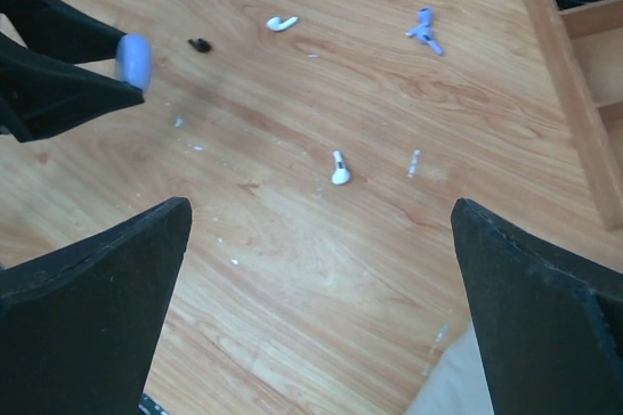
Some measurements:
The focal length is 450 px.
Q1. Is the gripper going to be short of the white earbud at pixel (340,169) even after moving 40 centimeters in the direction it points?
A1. no

